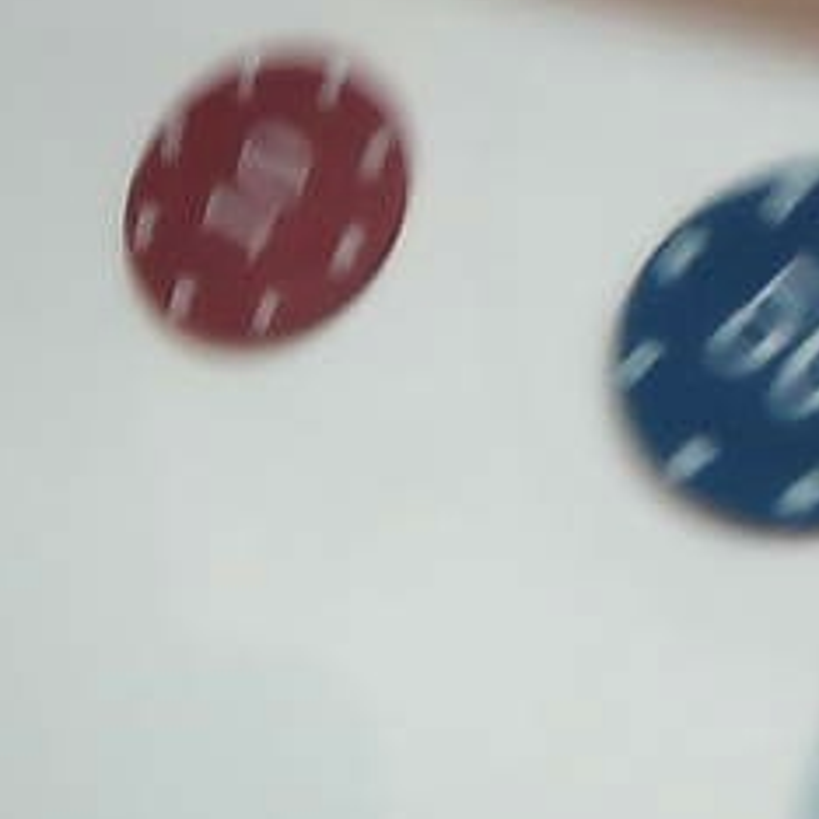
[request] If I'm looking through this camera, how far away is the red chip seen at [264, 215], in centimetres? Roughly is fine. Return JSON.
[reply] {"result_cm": 19}
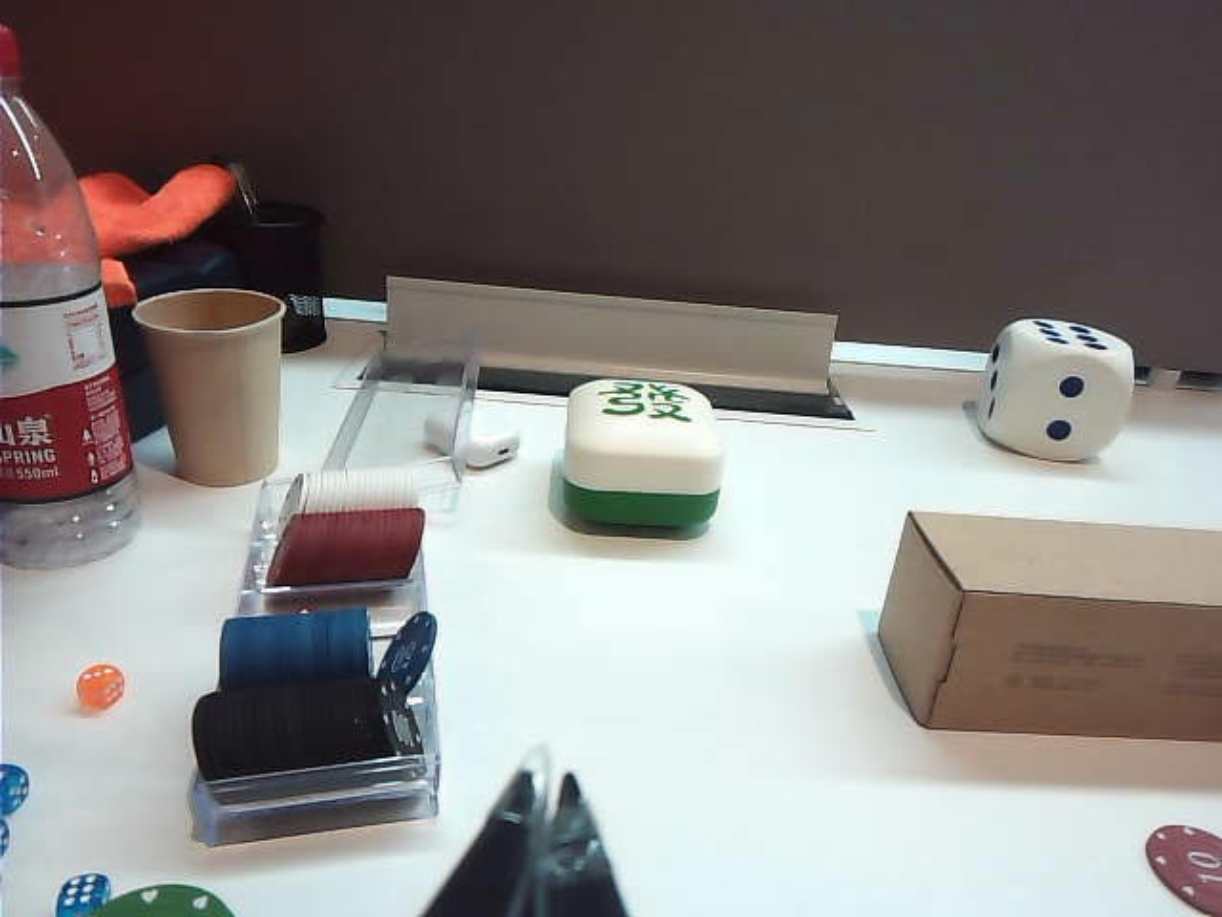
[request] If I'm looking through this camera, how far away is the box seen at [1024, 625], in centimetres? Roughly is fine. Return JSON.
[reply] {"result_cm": 34}
